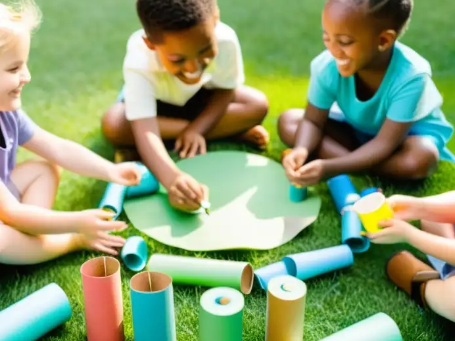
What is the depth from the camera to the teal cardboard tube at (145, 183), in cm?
264.3
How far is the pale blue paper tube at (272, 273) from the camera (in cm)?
208.2
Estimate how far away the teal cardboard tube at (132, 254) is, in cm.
220.9
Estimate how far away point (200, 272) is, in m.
2.061
